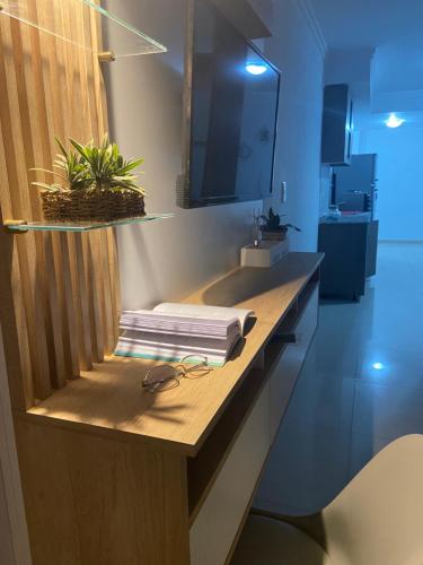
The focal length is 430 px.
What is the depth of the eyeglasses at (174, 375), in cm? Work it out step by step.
Edges: (141, 387), (210, 364)
Physical size ~ 16.4 cm
Size in the image = sqrt((210 - 141)**2 + (387 - 364)**2) = 73 px
Distance from the camera = focal length * physical size / size in the image = 430 * 16.4 / 73 = 96.6 cm
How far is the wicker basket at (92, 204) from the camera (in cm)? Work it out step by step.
Edges: (41, 205), (144, 205)
Physical size ~ 20.1 cm
Size in the image = 144 - 41 = 103 px
Distance from the camera = focal length * physical size / size in the image = 430 * 20.1 / 103 = 83.9 cm
